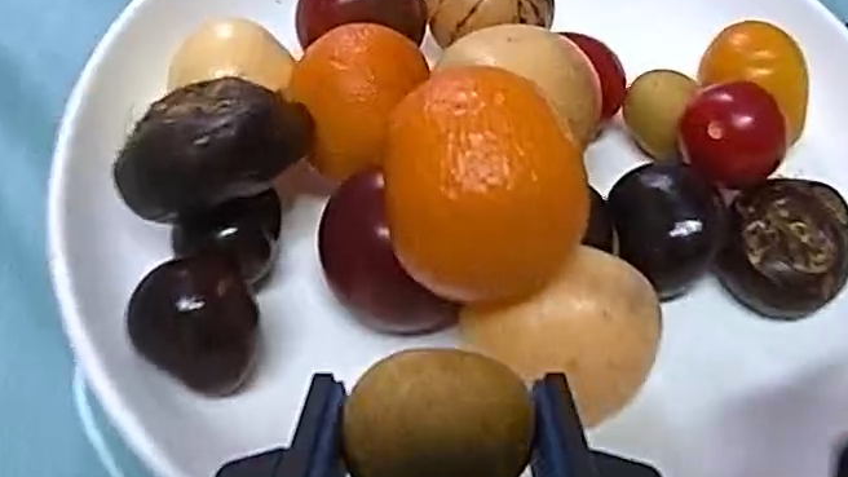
### Tell me the distance from the viewpoint to the small tan-yellow oval fruit @ (437, 424). [inches] Just the number.
4.2

### Seen from the camera, which is farther off, the white plate @ (746, 407) or the larger orange-yellow round citrus fruit @ (487, 203)?
white plate

### Could a parallel gripper set to 2 inches close around the larger orange-yellow round citrus fruit @ (487, 203)? Yes or no?
Yes.

